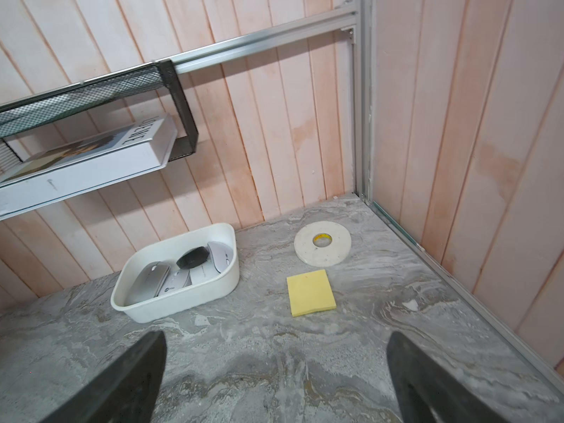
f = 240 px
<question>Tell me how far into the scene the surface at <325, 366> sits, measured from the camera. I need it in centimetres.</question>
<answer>It's roughly 34.5 centimetres from the lens.</answer>
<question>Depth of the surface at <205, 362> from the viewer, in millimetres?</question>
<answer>Maybe 381 millimetres.</answer>
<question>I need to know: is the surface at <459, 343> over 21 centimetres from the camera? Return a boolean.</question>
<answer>true</answer>
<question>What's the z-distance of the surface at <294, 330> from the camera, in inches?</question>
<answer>The camera is 15.6 inches from the surface at <294, 330>.</answer>
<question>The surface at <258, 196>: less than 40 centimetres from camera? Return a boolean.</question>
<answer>false</answer>
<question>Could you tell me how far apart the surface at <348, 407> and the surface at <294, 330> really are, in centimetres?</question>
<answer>That's roughly 12.2 centimetres.</answer>
